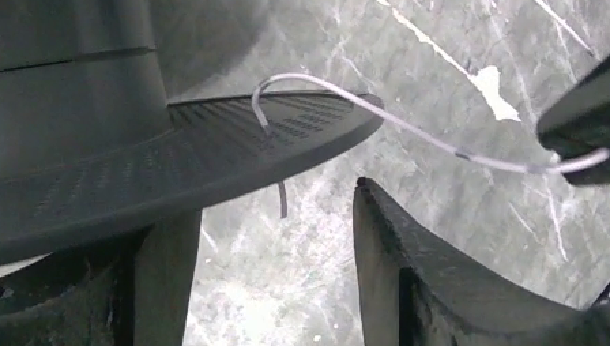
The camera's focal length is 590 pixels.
Input: What's farther from the viewpoint: the spot at pixel column 591, row 213 or the spot at pixel column 437, row 326? Answer in JSON.
Output: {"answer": "spot at pixel column 591, row 213"}
Input: quick q: the spot at pixel column 324, row 311 under 500 mm from the cam? Answer in JSON.
Output: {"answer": true}
Input: What distance is the spot at pixel column 543, row 286 from the camera at in millimeters? Answer in JSON.
Output: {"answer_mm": 322}
Input: Check: the spot at pixel column 455, row 82 nearer than 170 mm to camera? Answer in JSON.
Output: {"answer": false}
Input: Estimate the real-world distance between the spot at pixel column 437, row 326 and the spot at pixel column 591, row 213. Report lengths in millimeters. Answer in JSON.
Output: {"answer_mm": 290}
Input: How far do you reckon the spot at pixel column 290, row 181 is from the spot at pixel column 543, row 286 in millimeters? Answer in JSON.
Output: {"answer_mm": 151}
Input: Not the pixel distance, the real one: how far is the spot at pixel column 481, row 91 from the spot at pixel column 455, row 82 in millimeters? Answer in JSON.
Output: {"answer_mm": 15}
